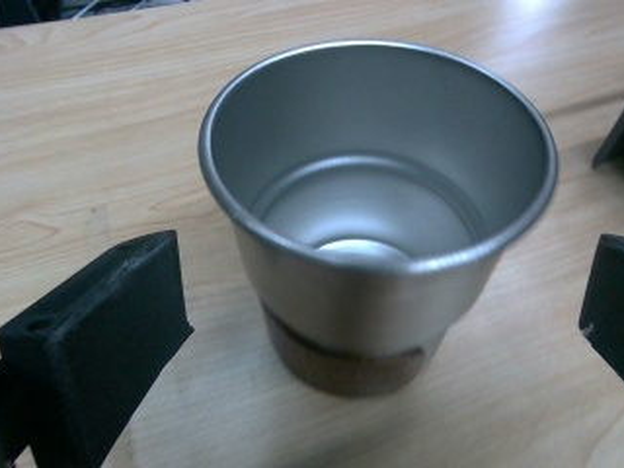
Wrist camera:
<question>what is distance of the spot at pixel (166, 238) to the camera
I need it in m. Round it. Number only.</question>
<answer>0.08</answer>
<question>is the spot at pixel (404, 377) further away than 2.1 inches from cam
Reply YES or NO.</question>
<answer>YES</answer>
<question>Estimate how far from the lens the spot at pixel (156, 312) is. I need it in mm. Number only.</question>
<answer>79</answer>
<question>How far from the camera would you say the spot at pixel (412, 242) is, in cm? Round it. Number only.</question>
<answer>16</answer>
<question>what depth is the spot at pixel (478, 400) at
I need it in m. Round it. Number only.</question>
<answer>0.14</answer>
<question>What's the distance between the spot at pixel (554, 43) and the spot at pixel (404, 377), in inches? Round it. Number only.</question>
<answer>10</answer>
